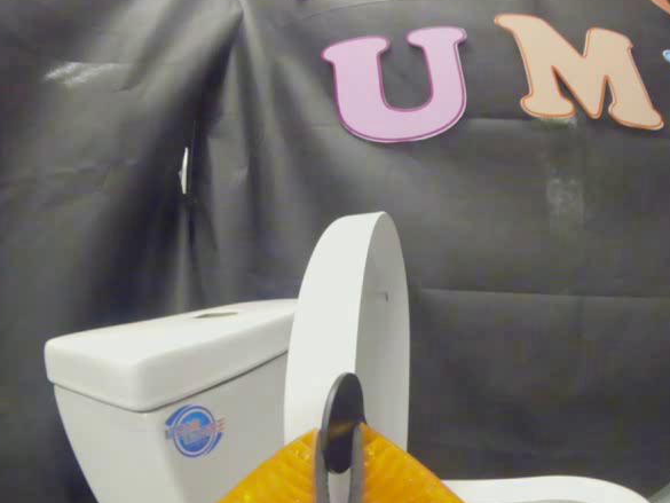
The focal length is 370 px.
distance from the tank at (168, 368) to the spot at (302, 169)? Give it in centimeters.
Close to 63.9 centimeters.
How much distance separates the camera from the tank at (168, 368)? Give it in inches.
Around 7.5 inches.
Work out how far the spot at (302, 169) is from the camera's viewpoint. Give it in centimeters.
Roughly 76.9 centimeters from the viewpoint.
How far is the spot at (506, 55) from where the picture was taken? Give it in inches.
I'd say 25.0 inches.
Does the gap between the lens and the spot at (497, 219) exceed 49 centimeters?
yes
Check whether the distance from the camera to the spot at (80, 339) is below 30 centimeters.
yes
